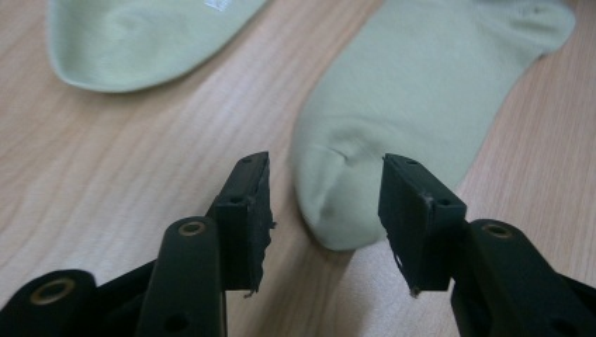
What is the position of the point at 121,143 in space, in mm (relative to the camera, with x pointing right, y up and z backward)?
(-73, 10, -126)

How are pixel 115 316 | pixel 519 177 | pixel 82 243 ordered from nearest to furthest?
pixel 115 316 → pixel 82 243 → pixel 519 177

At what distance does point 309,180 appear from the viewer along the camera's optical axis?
124 mm

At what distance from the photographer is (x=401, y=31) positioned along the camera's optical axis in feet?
0.52

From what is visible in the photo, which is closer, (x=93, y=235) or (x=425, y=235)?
(x=425, y=235)

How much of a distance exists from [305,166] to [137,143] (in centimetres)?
7.1

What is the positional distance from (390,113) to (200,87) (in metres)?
0.09

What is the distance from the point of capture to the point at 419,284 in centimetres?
7.6

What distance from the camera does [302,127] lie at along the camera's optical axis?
13.5 cm

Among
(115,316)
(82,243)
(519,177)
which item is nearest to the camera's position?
(115,316)

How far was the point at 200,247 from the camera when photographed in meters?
0.06

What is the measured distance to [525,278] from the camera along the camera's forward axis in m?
0.05

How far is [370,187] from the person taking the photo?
114 millimetres

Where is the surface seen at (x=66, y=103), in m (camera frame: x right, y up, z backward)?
(-0.100, 0.028, -0.131)

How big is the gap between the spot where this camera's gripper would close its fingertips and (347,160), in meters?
0.02

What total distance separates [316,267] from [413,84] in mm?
98

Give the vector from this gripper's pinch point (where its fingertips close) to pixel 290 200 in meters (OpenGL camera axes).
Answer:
(-0.013, -0.006, -0.012)

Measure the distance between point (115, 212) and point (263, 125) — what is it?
0.07 meters

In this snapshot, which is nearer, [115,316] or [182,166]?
[115,316]

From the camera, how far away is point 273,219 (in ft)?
0.39

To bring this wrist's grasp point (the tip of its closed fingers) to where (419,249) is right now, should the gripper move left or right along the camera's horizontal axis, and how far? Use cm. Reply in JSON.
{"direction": "right", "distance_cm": 1.9}

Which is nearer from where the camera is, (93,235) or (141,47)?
(93,235)

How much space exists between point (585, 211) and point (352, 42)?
0.13 m

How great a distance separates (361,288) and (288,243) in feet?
0.11

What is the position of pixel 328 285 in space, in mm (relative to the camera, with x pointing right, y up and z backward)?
(12, -44, -114)

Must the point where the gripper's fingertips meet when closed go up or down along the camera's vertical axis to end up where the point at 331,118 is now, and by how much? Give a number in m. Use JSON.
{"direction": "up", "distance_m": 0.029}

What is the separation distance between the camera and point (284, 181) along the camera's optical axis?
0.415ft
